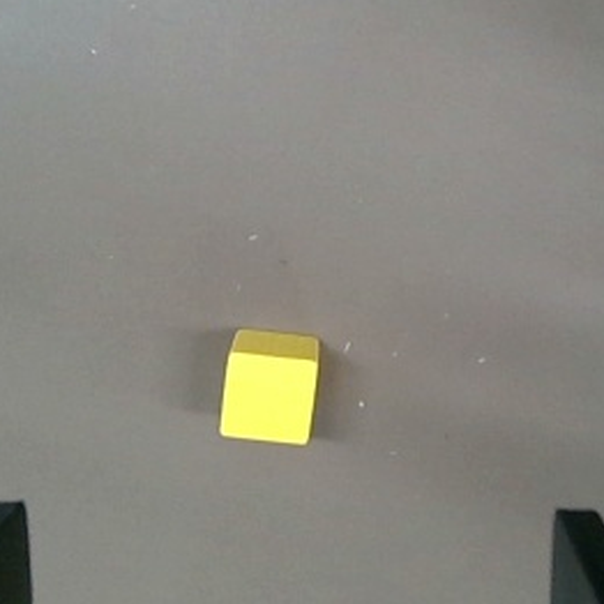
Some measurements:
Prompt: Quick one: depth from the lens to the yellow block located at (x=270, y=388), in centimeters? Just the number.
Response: 49.5

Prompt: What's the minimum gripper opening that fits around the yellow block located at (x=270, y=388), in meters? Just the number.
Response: 0.051

